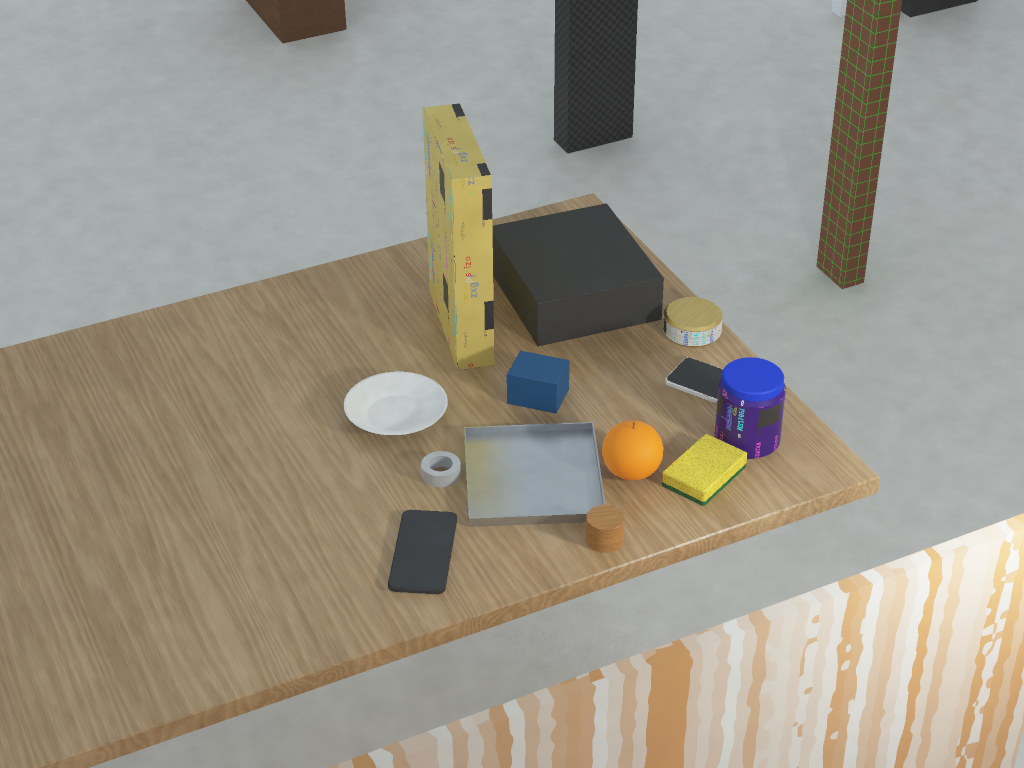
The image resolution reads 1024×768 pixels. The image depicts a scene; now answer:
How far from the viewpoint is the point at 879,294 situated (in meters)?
4.160

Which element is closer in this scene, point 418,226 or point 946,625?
point 946,625

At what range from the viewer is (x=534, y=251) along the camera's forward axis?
2.657 metres

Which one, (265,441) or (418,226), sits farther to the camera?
(418,226)

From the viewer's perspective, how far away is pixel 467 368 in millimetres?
2552

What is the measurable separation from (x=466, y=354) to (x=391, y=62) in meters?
2.717

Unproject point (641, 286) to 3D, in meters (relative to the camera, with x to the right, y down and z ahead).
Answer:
(0.186, -0.140, 2.596)

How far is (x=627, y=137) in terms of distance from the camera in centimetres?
473.6

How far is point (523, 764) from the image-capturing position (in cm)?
182.3

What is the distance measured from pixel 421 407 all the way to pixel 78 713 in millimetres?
665

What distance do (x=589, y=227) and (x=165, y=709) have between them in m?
1.033

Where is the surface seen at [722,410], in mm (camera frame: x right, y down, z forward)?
(276, 35, 2364)

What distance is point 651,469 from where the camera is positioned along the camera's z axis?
232.7 cm

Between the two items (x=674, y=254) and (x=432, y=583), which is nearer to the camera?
(x=432, y=583)

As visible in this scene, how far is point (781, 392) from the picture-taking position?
234.9 centimetres

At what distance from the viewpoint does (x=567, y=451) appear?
2.400m

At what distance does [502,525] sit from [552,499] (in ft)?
0.261

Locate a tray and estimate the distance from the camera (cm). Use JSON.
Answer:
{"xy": [532, 474], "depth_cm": 236.3}

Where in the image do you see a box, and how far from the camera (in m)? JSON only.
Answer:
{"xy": [459, 235], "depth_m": 2.416}
